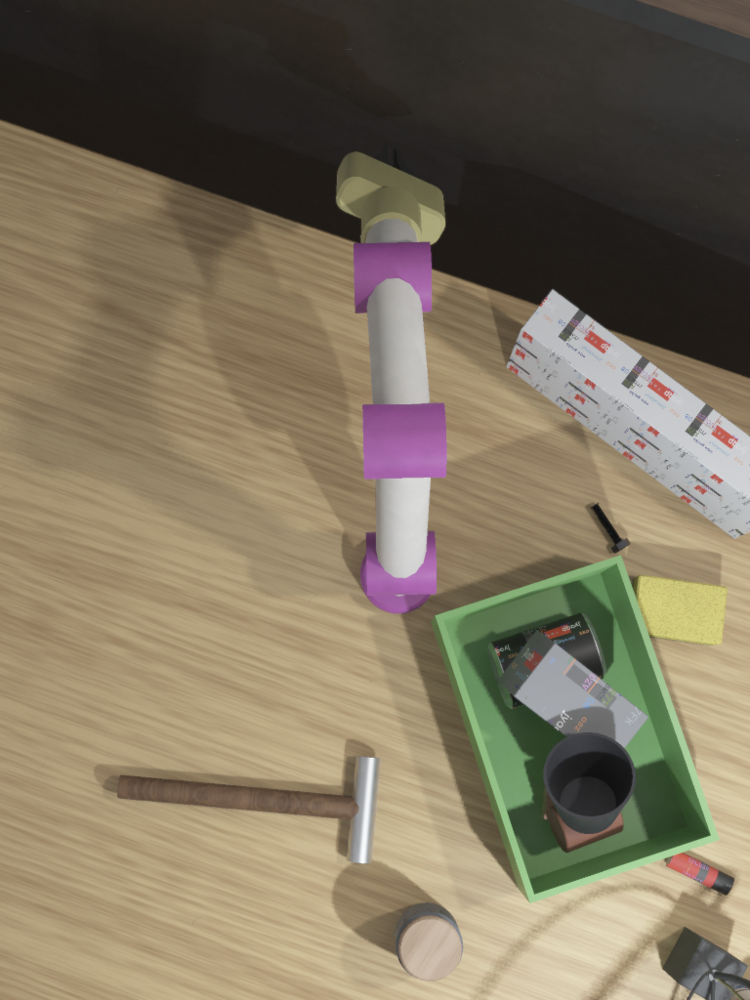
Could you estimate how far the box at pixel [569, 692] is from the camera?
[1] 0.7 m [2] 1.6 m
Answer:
2
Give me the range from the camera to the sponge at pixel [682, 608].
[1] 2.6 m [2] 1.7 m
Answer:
2
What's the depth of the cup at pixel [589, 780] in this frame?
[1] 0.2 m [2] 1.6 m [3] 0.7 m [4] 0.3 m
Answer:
2
